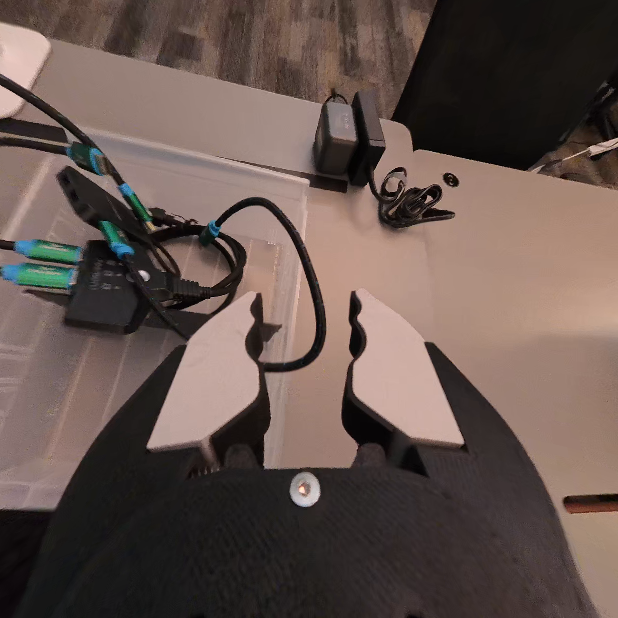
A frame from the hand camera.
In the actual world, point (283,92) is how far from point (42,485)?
1848 millimeters

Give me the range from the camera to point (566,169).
1764 millimeters

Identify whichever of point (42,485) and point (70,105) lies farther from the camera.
point (70,105)

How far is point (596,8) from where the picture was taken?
461 millimeters

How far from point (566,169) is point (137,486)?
2666 millimeters

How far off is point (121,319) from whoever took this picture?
175 millimeters

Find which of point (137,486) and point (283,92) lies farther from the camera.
point (283,92)

